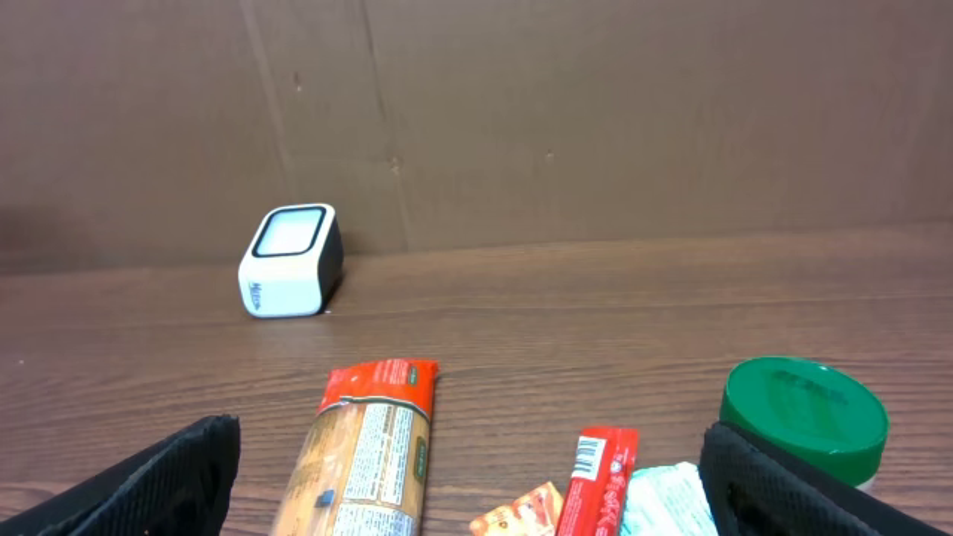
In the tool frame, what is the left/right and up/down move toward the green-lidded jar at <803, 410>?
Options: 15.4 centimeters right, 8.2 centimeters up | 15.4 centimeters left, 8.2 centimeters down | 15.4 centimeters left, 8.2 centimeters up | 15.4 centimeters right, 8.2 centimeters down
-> 15.4 centimeters right, 8.2 centimeters down
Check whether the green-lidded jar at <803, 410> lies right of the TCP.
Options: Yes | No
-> Yes
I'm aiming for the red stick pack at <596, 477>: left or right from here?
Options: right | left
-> right
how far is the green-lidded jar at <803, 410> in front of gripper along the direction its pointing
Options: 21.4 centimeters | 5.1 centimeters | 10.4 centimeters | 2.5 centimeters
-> 10.4 centimeters
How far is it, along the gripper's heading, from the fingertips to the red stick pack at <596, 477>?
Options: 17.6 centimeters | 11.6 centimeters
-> 11.6 centimeters
